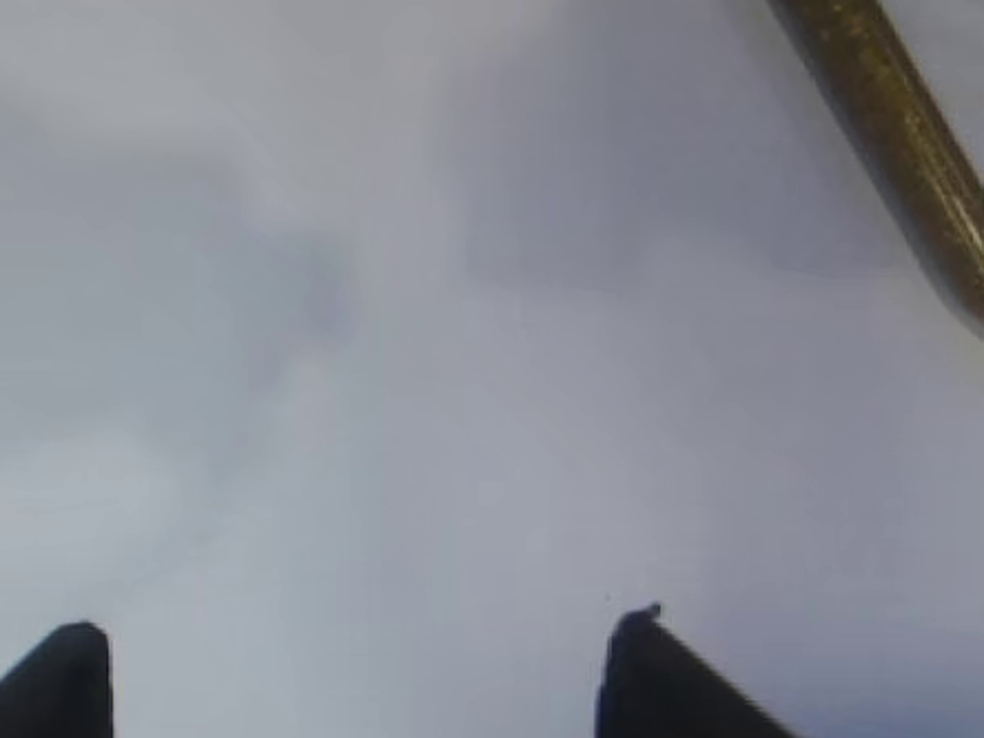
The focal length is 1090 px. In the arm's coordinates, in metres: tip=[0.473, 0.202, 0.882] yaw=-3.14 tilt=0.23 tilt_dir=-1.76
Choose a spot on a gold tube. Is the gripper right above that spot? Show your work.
Gold tube: pixel (865, 69)
Where the gripper would land: (326, 478)
Gap right in the image ≈ 0.106 m
Gap up in the image ≈ 0.086 m
Image right, in the arm's axes = (cos(yaw), sin(yaw)) = (cos(-3.14), sin(-3.14)) = (-1.000, -0.002)
Image up, in the arm's axes = (-sin(yaw), cos(yaw)) = (0.002, -1.000)
Move = gap right × image right + gap up × image up = 0.106 × (-1.000, -0.002) + 0.086 × (0.002, -1.000) = (-0.106, -0.086) m
New position = tip + move = (0.473, 0.202) + (-0.106, -0.086) = (0.367, 0.116) m
Distance to move = √((-0.106)² + (-0.086)²) = 0.136 m
Lined up (within 0.02 m)? 0.136 ≥ 0.02, so no
